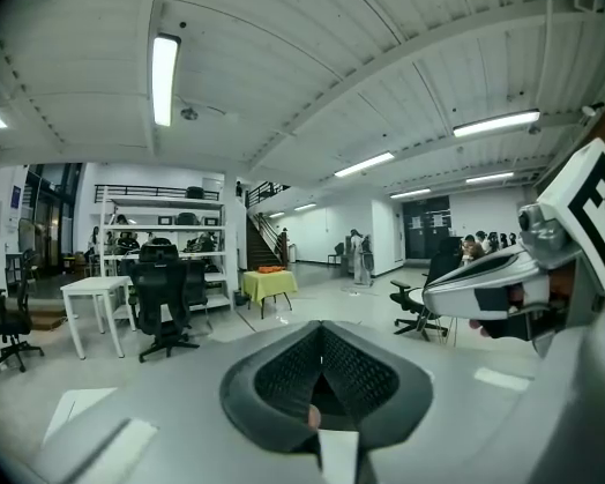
Q1. Work out how far pixel (252, 285) is from the camera's viewpoint.
A1. about 8.6 feet

Q2. How far into the scene is pixel (344, 154), counting from the camera?
A2. about 10.6 feet

Q3. In this picture, how far from the camera is pixel (173, 324)?
A3. about 4.5 feet

Q4. what is distance of pixel (336, 141) to the camera
A4. about 9.2 feet

Q5. Which one is farther, camera-wise: pixel (334, 188) or pixel (330, 318)?
A5. pixel (334, 188)

Q6. Camera-to-pixel (458, 306) range?
A6. about 0.3 feet

